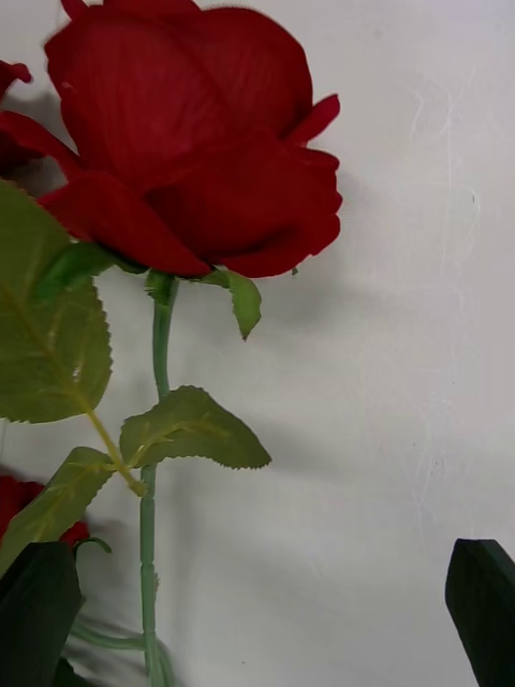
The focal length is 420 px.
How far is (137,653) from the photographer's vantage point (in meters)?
0.20

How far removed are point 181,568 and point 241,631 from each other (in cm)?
4.2

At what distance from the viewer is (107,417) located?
17.7 centimetres

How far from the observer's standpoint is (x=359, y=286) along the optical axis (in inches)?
6.20

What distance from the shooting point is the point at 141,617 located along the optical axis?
0.20 metres

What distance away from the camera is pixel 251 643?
19.4 centimetres

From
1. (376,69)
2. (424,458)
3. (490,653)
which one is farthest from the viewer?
(424,458)

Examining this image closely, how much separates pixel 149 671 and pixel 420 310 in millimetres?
209

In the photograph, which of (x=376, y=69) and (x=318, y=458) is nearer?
(x=376, y=69)

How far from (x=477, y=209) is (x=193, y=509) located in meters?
0.16

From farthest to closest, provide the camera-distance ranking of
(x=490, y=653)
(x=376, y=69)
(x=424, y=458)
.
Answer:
1. (x=424, y=458)
2. (x=376, y=69)
3. (x=490, y=653)

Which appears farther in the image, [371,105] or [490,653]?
[371,105]

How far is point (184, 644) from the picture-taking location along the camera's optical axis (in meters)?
0.20

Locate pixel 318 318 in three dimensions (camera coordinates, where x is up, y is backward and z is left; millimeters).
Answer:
(10, -161, -25)

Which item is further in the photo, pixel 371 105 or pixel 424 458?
pixel 424 458

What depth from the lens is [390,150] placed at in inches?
5.80

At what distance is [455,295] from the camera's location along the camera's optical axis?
15.5 centimetres

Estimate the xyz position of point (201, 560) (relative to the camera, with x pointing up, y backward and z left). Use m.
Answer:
(-0.096, -0.187, 0.023)

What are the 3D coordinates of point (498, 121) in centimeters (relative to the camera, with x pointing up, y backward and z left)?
(7.6, -14.3, -8.4)

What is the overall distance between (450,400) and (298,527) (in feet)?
0.27

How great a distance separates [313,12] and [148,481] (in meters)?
0.19

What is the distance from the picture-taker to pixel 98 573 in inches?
7.59

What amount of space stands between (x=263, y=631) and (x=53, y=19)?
0.859ft
